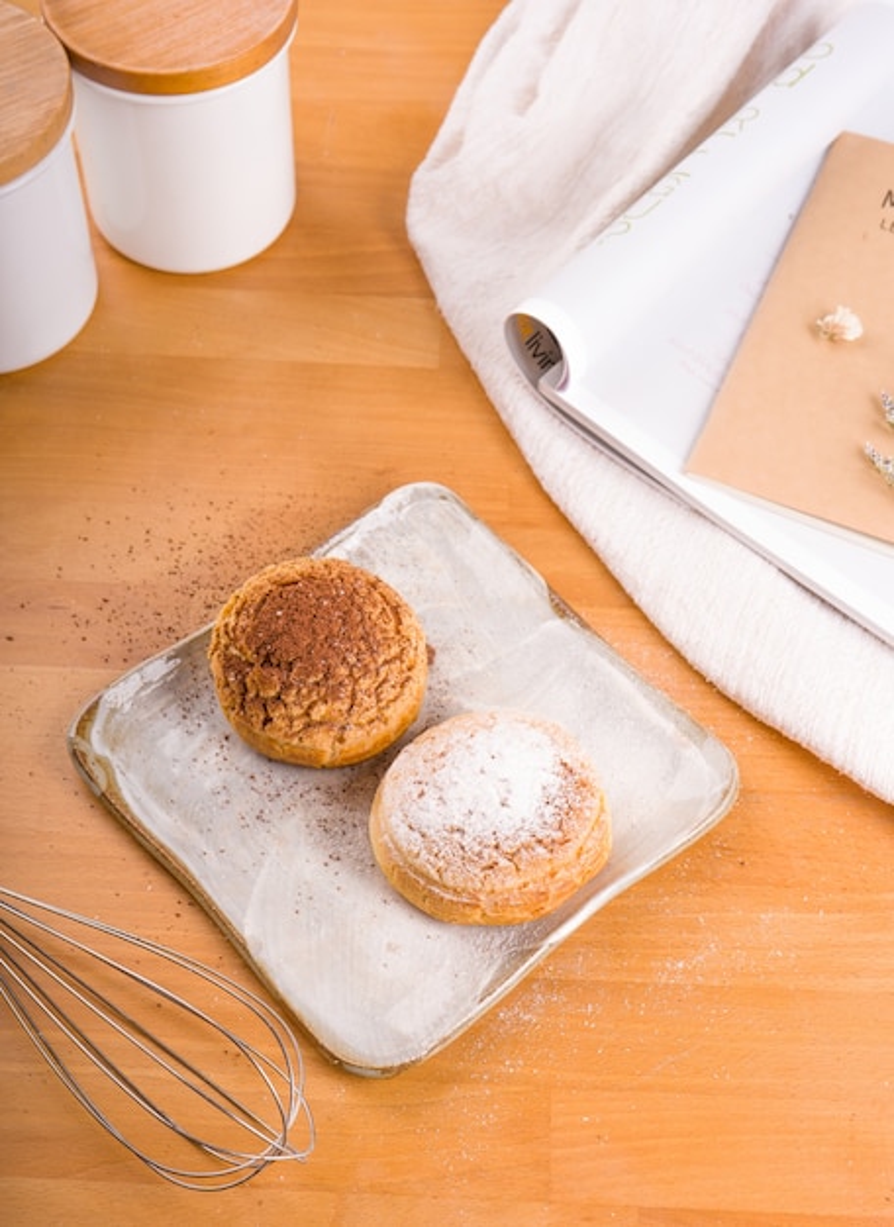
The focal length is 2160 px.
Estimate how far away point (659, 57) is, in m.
0.827
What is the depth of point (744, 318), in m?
0.783
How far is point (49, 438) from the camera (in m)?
0.772
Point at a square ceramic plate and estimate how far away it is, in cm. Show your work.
Pixel: (316, 820)
Edges: (175, 873), (651, 690)
Span in the image = √((651 − 175)² + (873 − 690)²) = 510 px
Real span ≈ 16.3 cm
Distance = focal length × real span ÷ span in the image = 2160 × 16.3 ÷ 510 = 69.0 cm
